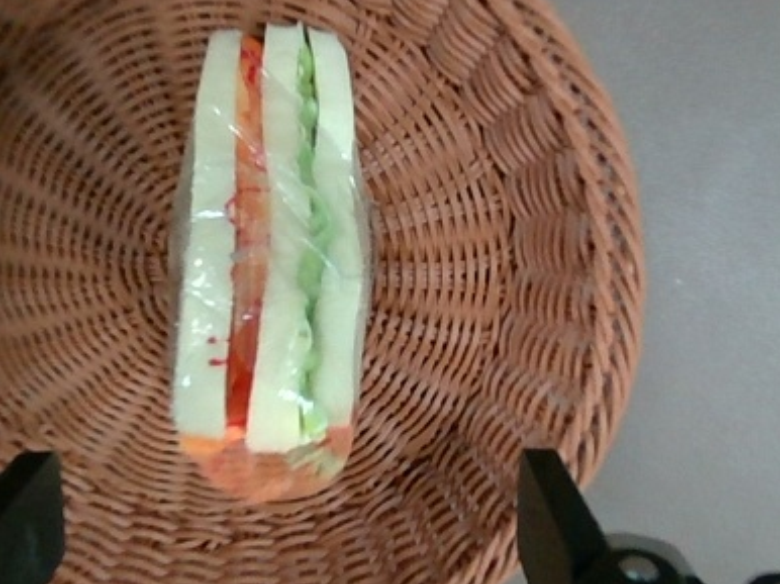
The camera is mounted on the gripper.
Should a planner that only sees the left half of the picture be able to grasp the basket at (548, 144)? Format: JSON
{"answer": "no"}
To remove the part of the basket at (548, 144) from the shot by discarding one half, left or right, which half goes? Format: JSON
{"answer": "right"}
Which side of the image is free of the sandwich at (271, 265), right or left? Format: JSON
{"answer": "right"}
